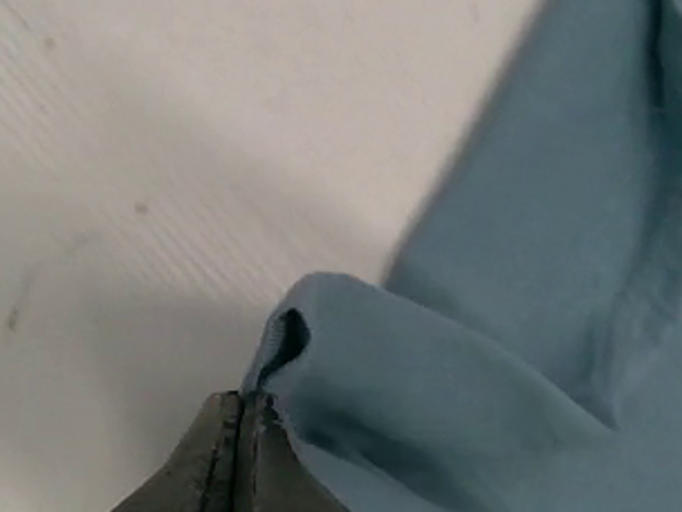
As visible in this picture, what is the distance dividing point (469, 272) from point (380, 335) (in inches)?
2.23

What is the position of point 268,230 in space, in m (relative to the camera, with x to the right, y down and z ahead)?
(-0.026, -0.009, 0.308)

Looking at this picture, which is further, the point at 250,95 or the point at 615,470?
the point at 615,470

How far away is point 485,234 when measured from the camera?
13.38 inches

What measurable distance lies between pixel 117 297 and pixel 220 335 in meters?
0.038

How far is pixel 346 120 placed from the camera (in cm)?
32.1

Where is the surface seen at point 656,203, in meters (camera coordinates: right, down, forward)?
(0.131, -0.022, 0.371)

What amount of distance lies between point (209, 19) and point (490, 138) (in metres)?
0.117

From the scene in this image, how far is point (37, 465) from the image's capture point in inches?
10.83

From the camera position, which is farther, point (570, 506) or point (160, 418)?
point (570, 506)

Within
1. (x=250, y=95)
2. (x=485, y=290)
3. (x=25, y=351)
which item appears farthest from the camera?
(x=485, y=290)

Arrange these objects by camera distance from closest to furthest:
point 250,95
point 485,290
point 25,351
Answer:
point 25,351 < point 250,95 < point 485,290

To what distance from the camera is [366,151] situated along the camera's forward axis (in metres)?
0.323

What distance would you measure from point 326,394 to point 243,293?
0.045 metres

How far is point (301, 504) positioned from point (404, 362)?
0.677ft

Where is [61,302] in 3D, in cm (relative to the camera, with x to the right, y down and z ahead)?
(-9.1, 1.5, 28.1)

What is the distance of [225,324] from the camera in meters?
0.301

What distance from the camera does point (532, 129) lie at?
351 mm

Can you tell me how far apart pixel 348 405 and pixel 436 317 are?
0.044 m

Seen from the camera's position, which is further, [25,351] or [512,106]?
[512,106]

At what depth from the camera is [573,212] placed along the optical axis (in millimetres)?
356

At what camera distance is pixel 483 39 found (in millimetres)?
344

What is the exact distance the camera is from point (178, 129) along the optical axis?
0.976 feet
